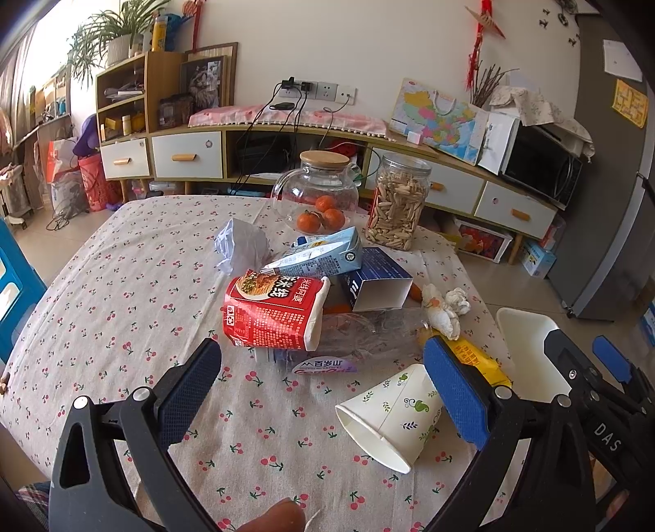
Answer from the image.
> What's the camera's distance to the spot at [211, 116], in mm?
812
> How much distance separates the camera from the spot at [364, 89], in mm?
892
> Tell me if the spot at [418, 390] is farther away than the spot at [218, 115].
No
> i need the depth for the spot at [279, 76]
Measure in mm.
876
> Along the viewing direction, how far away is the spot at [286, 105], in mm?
833
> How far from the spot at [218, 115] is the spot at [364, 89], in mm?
631
